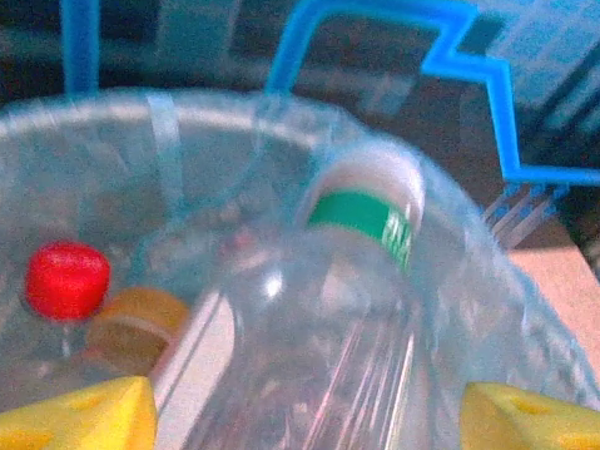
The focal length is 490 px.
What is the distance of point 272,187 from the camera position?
0.643 feet

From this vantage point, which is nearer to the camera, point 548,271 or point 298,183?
point 298,183

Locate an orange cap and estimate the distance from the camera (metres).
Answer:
(137, 313), 0.181 metres

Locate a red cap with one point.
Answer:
(67, 280)

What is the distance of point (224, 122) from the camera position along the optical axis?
0.18 meters

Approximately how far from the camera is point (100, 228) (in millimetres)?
198

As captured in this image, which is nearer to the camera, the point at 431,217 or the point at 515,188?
the point at 431,217

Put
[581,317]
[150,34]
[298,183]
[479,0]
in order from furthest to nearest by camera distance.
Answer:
1. [581,317]
2. [479,0]
3. [150,34]
4. [298,183]

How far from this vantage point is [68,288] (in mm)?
183

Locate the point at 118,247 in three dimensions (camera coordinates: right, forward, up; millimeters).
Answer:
(-76, 205, -10)

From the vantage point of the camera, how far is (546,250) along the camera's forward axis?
2.162 feet

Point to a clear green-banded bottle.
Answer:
(325, 327)

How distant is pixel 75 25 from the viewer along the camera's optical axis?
0.803ft

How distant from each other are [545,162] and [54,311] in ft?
1.47

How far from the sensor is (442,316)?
183 mm

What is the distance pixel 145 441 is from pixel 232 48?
0.777ft

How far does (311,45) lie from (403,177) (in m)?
0.15

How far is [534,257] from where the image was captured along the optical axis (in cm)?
64.2

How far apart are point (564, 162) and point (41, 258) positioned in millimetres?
470

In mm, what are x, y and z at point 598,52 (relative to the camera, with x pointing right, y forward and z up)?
(221, 358, 128)
